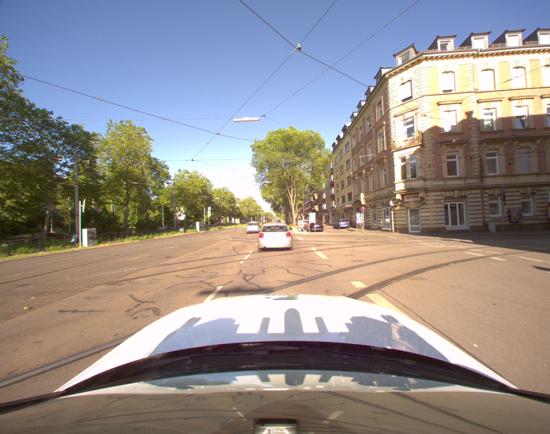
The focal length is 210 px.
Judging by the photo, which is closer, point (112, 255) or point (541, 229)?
point (112, 255)

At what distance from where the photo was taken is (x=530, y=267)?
5.82 m

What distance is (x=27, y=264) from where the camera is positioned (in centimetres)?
907

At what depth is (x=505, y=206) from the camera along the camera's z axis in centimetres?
1777

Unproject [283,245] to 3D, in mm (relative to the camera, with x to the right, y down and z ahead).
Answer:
(206, 1319, 9363)

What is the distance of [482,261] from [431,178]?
46.3ft

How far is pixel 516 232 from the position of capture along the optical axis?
16.4 metres

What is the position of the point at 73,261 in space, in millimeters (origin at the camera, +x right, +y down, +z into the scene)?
(-9241, 2023, 9281)

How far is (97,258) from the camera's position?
9.75 metres

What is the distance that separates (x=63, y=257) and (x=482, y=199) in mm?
29626

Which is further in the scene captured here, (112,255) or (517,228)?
(517,228)

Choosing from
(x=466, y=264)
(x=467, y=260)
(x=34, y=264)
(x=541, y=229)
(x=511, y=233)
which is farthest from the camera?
(x=541, y=229)

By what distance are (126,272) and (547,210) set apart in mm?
29685

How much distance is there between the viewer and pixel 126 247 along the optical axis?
14126 mm

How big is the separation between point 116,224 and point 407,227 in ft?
116

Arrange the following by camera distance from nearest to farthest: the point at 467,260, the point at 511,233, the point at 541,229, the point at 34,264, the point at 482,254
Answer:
1. the point at 467,260
2. the point at 482,254
3. the point at 34,264
4. the point at 511,233
5. the point at 541,229

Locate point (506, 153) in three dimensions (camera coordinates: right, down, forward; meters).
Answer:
(19.79, -5.31, 17.87)

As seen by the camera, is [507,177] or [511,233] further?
[507,177]

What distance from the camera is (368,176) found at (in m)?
26.4

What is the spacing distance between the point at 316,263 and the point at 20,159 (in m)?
35.2

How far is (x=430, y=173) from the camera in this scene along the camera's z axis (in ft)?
59.2

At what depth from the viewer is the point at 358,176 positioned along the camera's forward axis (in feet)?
97.9

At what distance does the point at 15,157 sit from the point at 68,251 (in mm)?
18380
